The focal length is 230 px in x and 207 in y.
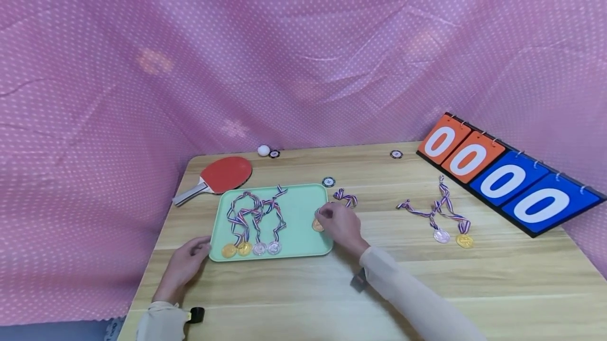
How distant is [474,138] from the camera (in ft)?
1.890

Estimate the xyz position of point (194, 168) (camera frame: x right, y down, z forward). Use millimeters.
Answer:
(-376, -8, 759)

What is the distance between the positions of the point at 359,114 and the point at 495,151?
1.120 feet

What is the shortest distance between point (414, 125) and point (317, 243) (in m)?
0.495

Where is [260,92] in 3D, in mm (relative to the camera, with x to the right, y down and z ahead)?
(-120, -223, 583)

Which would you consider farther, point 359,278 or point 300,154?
point 300,154

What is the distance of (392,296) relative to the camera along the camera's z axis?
1.333 ft

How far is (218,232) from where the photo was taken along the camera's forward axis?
1.944 feet

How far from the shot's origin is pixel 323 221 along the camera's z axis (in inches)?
20.85

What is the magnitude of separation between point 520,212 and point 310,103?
590 millimetres

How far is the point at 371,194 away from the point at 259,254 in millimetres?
345

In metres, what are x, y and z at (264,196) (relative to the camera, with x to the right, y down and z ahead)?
(-0.124, 0.081, 0.653)

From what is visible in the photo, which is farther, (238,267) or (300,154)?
(300,154)

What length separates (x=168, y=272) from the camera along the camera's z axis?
0.473 meters

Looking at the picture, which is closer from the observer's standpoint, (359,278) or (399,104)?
(359,278)

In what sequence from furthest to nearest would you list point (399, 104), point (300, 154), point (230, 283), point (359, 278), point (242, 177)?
point (300, 154) > point (242, 177) > point (399, 104) > point (230, 283) > point (359, 278)

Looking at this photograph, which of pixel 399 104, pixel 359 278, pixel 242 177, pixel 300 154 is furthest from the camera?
pixel 300 154

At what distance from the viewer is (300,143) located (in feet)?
2.504

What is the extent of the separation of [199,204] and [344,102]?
51.7 centimetres

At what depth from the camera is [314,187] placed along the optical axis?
0.666 meters

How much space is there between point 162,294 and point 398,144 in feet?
2.507

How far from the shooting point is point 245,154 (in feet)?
2.584

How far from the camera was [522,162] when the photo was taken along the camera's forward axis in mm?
508
